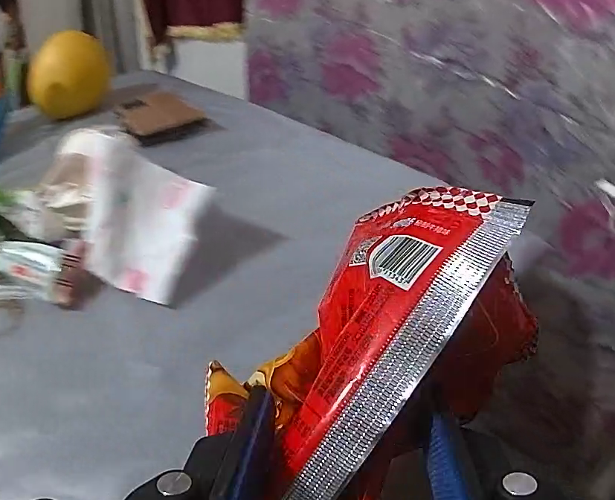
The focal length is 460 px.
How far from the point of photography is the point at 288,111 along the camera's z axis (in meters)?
0.770

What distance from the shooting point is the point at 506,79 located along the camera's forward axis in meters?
0.448

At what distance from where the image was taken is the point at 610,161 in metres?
0.373

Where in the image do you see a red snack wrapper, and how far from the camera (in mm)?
(407, 312), 101 mm

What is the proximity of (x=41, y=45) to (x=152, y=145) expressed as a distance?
2.087 meters

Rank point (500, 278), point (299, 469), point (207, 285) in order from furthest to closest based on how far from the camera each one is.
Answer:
point (207, 285) → point (500, 278) → point (299, 469)

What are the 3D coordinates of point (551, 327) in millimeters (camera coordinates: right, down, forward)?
(296, 92, 496)

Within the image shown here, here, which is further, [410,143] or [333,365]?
[410,143]

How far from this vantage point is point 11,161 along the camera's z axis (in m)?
0.493

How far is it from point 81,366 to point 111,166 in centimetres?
12.9

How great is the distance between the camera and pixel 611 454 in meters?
0.556

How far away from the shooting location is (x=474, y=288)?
0.097 meters

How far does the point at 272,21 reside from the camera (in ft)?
2.316

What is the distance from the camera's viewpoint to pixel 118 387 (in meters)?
0.226

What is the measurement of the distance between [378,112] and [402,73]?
76mm

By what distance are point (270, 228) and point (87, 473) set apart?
0.705 ft

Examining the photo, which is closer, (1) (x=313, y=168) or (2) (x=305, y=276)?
(2) (x=305, y=276)

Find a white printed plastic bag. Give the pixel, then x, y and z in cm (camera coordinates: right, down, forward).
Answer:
(146,229), at (-10.5, -1.4, 28.6)

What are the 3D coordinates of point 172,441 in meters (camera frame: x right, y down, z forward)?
(-0.067, 0.090, 0.200)
